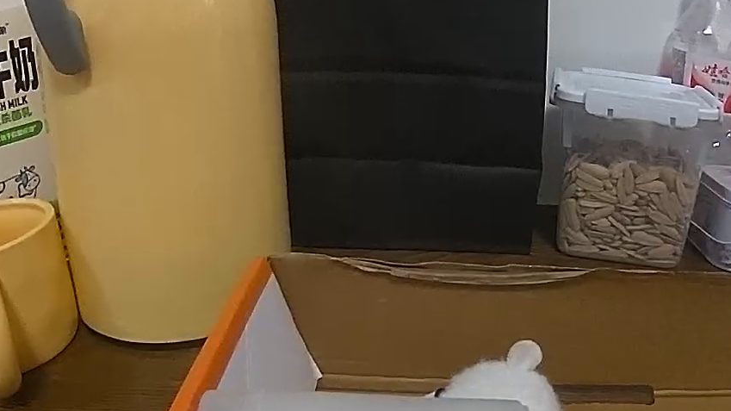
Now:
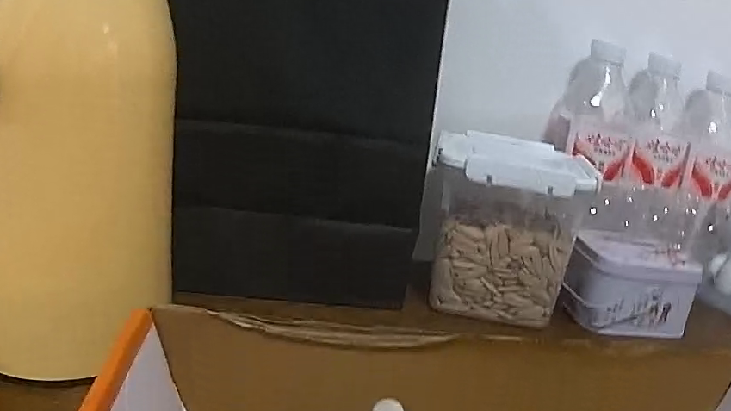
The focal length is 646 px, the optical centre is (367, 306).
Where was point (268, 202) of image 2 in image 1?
[384, 149]
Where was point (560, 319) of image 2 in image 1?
[690, 257]
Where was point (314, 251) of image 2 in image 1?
[436, 197]
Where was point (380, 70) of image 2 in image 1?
[488, 6]
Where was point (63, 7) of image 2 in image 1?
out of view
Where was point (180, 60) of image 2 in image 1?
[280, 13]
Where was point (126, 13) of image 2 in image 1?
out of view
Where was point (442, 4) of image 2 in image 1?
out of view
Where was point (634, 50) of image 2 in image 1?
out of view
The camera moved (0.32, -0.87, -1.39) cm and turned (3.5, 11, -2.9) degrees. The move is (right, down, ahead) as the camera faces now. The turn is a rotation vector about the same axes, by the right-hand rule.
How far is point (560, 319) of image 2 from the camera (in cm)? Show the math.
In image 1: (690, 257)
Lens distortion: too large to triangulate
Depth by eye ≈ 51.1 cm
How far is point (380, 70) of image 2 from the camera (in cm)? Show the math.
In image 1: (488, 6)
Lens distortion: too large to triangulate
Depth by eye ≈ 41.8 cm
